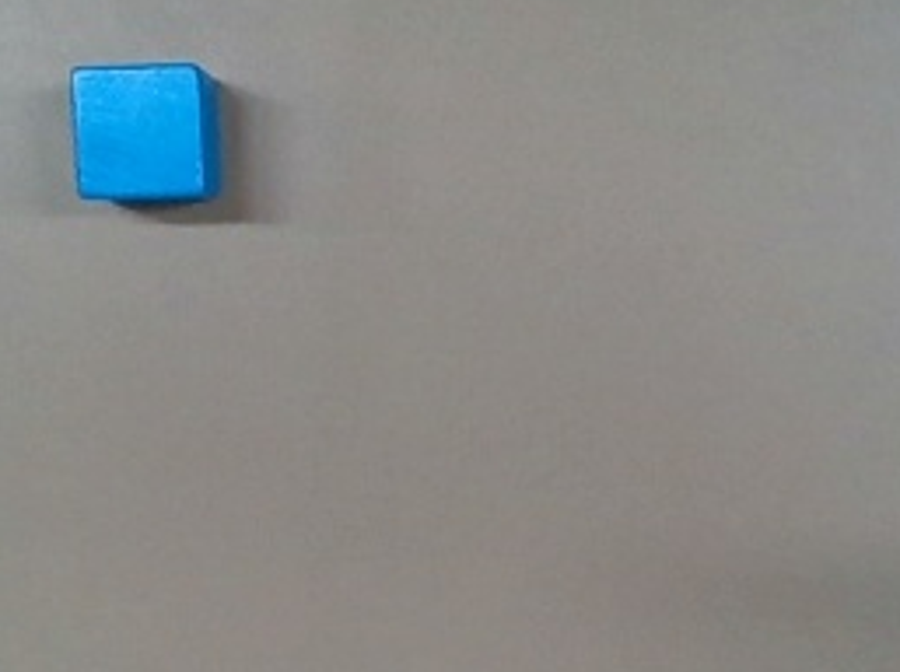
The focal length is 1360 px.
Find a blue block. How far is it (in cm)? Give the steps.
Location: (145, 124)
Opposite edges: (75, 133), (218, 133)
Span in the image = 218 - 75 = 143 px
Physical span: about 5.4 cm
Distance = focal length * physical span / span in the image = 1360 * 5.4 / 143 = 51.4 cm
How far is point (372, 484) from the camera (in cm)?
57.6
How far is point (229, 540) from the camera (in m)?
0.58
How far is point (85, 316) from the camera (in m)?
0.57
